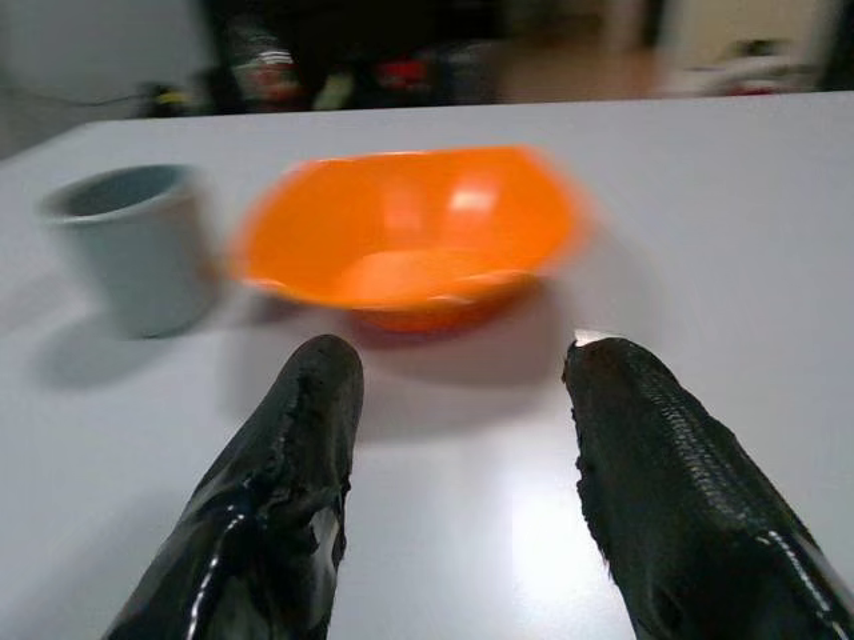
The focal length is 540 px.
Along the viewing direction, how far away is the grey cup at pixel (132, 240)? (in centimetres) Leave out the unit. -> 29.5
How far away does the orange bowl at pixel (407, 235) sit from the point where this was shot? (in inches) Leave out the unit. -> 15.2
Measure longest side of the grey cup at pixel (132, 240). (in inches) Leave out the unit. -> 4.1
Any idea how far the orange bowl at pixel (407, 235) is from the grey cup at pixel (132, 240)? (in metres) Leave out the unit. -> 0.174
